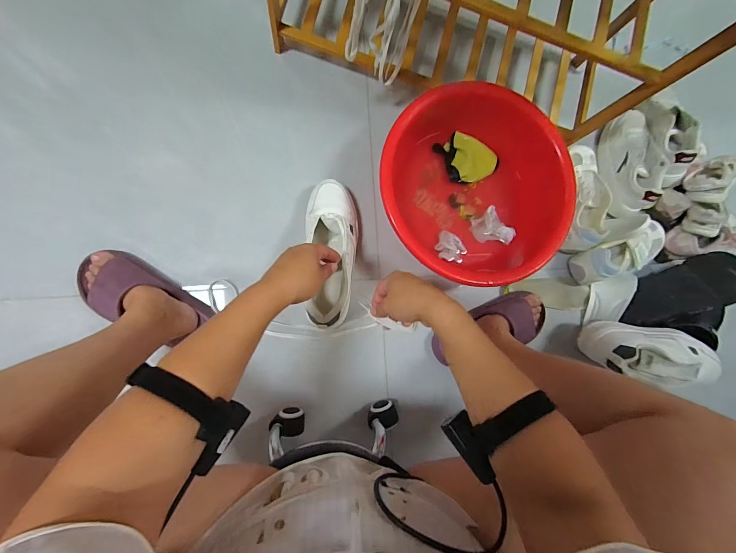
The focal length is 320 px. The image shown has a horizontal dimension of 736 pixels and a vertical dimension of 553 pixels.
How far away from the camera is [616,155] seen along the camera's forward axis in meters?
0.76

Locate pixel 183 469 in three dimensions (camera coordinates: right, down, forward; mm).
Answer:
(-147, 153, 257)

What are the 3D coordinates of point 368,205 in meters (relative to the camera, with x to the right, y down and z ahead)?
(0.001, -0.155, 0.710)

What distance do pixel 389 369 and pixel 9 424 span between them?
0.54 meters

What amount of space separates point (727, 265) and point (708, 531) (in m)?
0.64

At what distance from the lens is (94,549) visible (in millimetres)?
182

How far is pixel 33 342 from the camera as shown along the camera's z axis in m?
0.60

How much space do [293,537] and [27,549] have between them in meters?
0.18

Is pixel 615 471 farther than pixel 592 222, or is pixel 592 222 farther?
pixel 592 222

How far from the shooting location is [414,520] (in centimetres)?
30.2

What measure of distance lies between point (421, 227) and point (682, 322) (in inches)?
23.67

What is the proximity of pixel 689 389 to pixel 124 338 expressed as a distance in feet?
3.43

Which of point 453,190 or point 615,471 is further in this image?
point 453,190

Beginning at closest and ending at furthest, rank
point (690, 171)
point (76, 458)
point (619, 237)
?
point (76, 458) < point (619, 237) < point (690, 171)

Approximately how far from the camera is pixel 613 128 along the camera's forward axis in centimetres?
77.7

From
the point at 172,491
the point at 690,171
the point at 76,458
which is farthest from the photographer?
the point at 690,171

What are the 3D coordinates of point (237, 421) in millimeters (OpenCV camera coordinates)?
(-136, 150, 336)

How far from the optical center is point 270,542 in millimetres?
276

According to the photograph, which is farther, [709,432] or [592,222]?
[592,222]

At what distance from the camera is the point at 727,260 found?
26.88 inches

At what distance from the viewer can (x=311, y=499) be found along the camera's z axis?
31.6 cm

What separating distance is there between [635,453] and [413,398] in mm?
378

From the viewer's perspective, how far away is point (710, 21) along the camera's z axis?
0.77 metres
